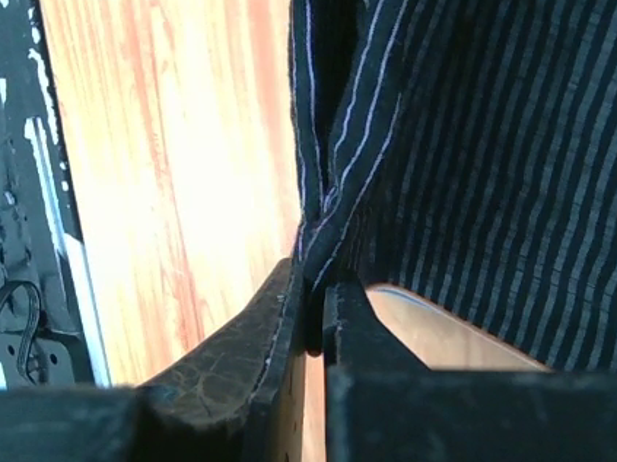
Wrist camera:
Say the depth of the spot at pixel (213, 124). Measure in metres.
0.238 metres
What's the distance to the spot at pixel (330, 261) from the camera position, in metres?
0.136 metres
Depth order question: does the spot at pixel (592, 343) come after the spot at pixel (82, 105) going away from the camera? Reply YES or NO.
NO
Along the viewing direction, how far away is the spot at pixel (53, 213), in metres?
0.315 metres
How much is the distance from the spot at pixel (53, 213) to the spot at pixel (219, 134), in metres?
0.123 metres
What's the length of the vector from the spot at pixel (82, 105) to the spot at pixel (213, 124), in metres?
0.079 metres
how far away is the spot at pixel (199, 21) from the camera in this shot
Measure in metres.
0.231 metres
